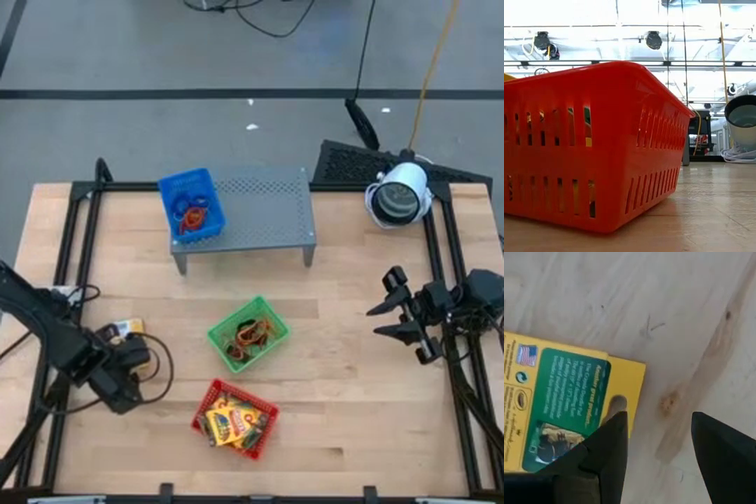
Query: Please estimate how far the flat yellow packet at pixel (508,405) lies from point (693,321).
Result: About 10.4 centimetres.
Query: How far is the flat yellow packet at pixel (508,405) from me, looking through this camera?
Result: About 12.1 centimetres.
Query: Could you tell me how far apart point (663,294) and point (657,412) really are?
Result: About 6.4 centimetres.
Query: what is distance of point (731,260) to the camera
Result: About 12.6 centimetres.
Query: Give me the depth of point (693,321).
Result: About 13.0 centimetres.
Query: please estimate depth for point (547,414)
Result: About 12.3 centimetres.
